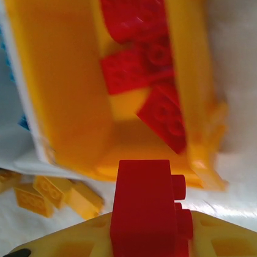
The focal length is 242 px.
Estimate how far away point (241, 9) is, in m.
0.163
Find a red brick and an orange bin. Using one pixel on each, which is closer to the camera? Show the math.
Red brick: at (143, 222), depth ~ 7.3 cm
Orange bin: at (59, 87), depth ~ 18.1 cm
Compare the depths: 7.3 < 18.1
Closer: red brick
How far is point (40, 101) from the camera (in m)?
0.169
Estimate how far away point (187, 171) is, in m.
0.169
